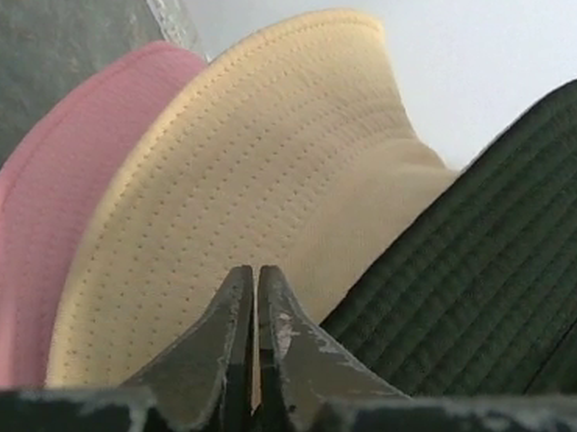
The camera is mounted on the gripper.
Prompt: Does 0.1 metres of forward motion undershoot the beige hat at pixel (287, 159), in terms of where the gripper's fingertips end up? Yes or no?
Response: No.

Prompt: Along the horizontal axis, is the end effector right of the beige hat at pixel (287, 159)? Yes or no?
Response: No.

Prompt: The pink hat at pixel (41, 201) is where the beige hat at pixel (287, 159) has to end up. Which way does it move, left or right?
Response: Left.

